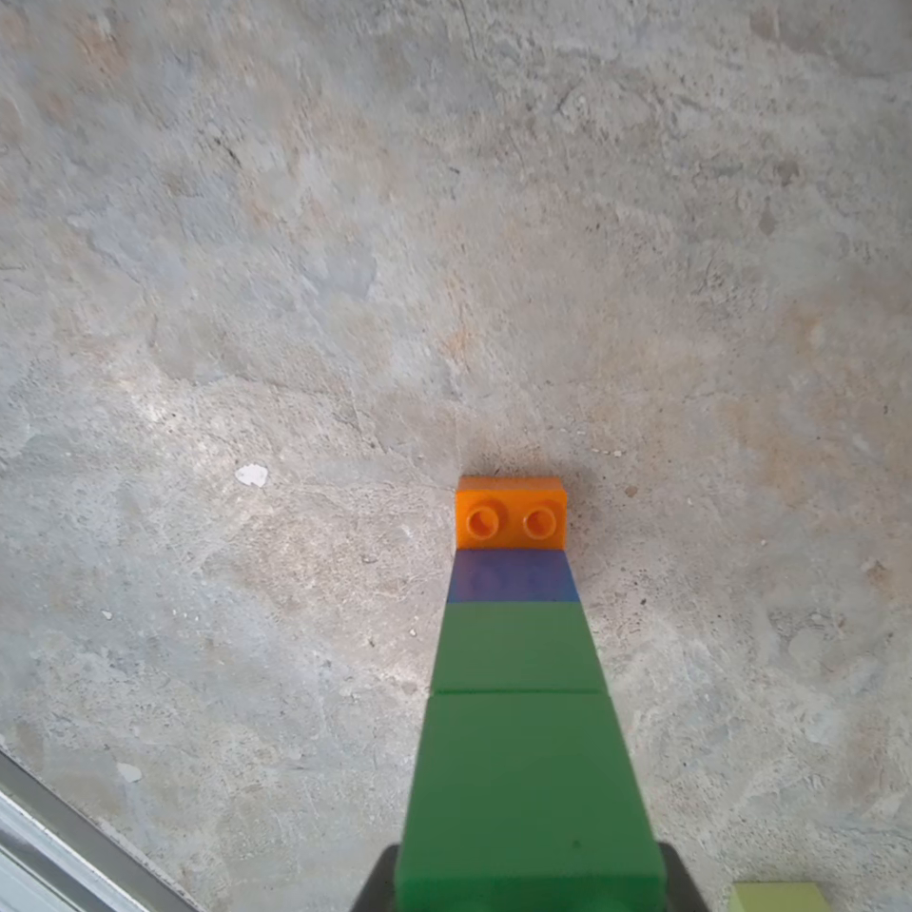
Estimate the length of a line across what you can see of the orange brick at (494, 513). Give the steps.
True size ≈ 3.2 cm
Endpoints: (456, 513), (567, 513)
Size in pixels = 567 - 456 = 111 px
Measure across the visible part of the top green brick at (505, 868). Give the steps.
True size ≈ 3.1 cm
Endpoints: (396, 868), (664, 868)
Size in pixels = 664 - 396 = 268 px
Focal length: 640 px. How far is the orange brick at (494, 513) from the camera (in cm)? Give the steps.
Depth = focal length × true size / size in pixels = 640 × 3.2 / 111 = 18.5 cm
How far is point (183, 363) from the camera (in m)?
0.189
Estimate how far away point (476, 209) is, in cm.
18.2
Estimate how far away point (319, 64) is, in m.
0.173
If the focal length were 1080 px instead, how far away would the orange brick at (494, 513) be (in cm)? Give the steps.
Depth = focal length × true size / size in pixels = 1080 × 3.2 / 111 = 31.1 cm
